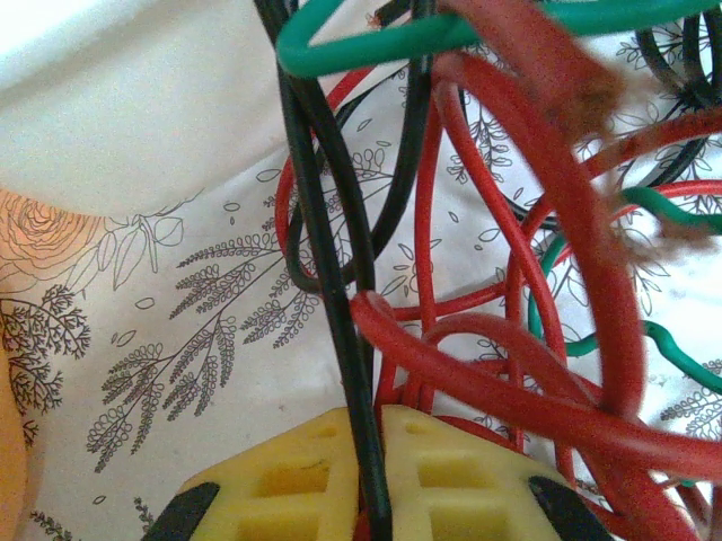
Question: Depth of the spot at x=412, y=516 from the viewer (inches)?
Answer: The estimated depth of the spot at x=412, y=516 from the camera is 2.2 inches.

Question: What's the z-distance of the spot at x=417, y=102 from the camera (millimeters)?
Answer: The spot at x=417, y=102 sits 71 millimeters from the camera.

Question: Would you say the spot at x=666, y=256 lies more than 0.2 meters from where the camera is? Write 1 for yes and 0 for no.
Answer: 0

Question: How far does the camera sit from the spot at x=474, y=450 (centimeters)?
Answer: The distance between the lens and the spot at x=474, y=450 is 7.2 centimeters.

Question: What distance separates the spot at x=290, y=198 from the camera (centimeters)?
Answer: In this image, the depth of the spot at x=290, y=198 is roughly 11.6 centimeters.

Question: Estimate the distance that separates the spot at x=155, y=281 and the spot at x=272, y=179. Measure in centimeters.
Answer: A string stretched from the spot at x=155, y=281 to the spot at x=272, y=179 would measure 4.2 centimeters.

